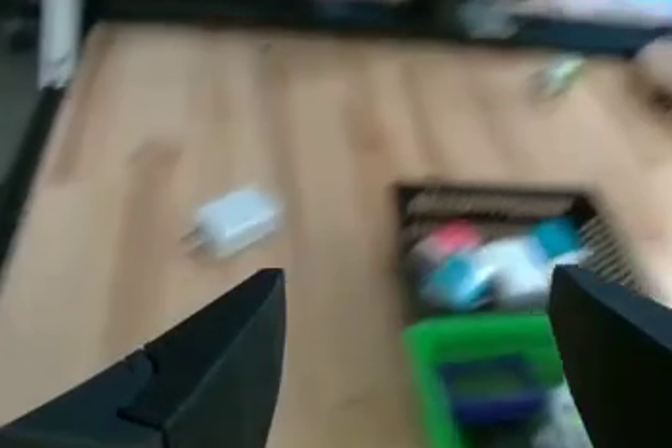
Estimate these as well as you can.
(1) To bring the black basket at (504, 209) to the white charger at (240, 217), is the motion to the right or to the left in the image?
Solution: left
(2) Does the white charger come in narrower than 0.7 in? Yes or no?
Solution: no
